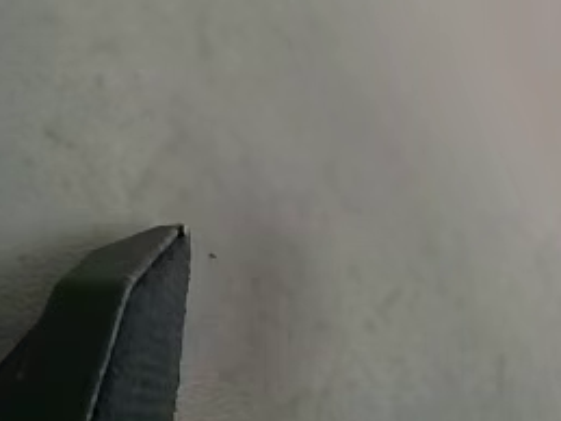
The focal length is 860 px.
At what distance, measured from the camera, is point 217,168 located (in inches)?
5.45

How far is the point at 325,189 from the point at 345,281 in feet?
0.061

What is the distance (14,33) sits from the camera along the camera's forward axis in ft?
0.362

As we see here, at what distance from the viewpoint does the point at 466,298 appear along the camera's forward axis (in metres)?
0.207

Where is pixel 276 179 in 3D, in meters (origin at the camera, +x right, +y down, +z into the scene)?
(-0.001, -0.006, 0.152)

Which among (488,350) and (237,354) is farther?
(488,350)

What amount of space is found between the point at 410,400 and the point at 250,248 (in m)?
0.052

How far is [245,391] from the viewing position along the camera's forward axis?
0.407 feet

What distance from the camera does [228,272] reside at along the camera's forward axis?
5.14 inches

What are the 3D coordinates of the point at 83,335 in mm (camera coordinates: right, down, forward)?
(-17, 11, 75)

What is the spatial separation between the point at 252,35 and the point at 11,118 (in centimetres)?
6.9

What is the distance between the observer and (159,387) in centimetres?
9.1

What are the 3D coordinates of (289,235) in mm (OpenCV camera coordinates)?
(2, 4, 149)

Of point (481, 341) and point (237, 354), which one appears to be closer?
point (237, 354)

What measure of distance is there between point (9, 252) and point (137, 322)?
2.4cm

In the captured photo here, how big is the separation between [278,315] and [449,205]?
9.4 cm

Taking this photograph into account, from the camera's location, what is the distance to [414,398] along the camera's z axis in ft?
0.551

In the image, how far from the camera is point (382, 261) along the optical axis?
17.7 cm

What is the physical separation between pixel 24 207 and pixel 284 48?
3.36 inches

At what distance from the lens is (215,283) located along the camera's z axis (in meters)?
0.127

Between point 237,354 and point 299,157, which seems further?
point 299,157
